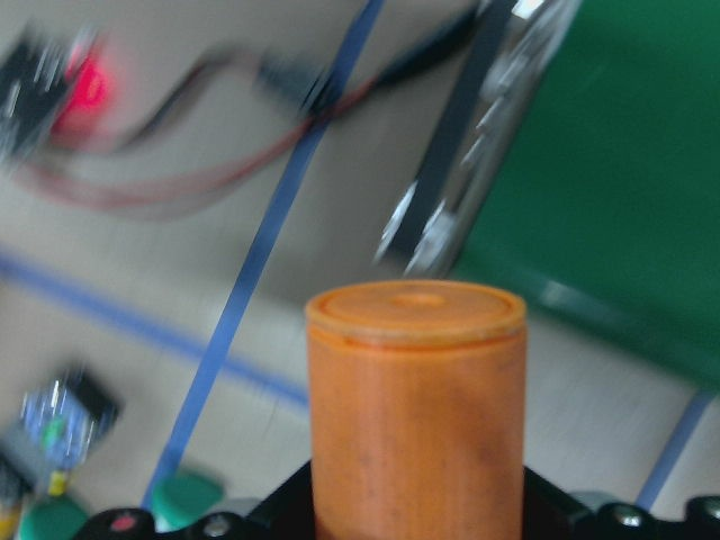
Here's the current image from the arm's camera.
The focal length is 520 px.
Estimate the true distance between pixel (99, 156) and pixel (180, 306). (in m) 0.08 meters.
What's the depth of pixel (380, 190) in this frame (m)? 0.26 meters.
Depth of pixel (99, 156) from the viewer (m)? 0.26 meters.
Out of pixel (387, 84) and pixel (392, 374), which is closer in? Pixel (392, 374).
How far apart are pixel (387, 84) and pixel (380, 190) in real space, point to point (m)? 0.05 meters.
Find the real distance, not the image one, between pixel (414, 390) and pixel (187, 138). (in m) 0.21 meters.
